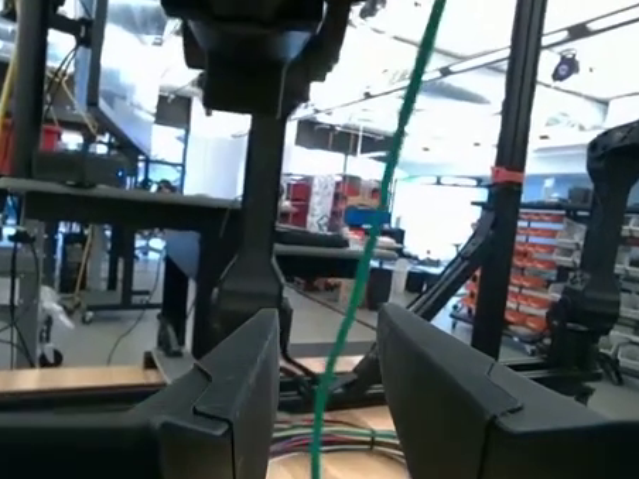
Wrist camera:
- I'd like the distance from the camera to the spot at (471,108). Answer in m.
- The camera is separated from the spot at (471,108) by 5.054 m.
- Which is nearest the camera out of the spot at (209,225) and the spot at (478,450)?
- Looking at the spot at (209,225) and the spot at (478,450), what sits nearer the lens is the spot at (478,450).
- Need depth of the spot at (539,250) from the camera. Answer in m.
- From the lens, the spot at (539,250) is about 3.680 m away.
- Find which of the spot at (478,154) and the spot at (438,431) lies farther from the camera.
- Comparing how far the spot at (478,154) and the spot at (438,431) are from the camera, the farther is the spot at (478,154).
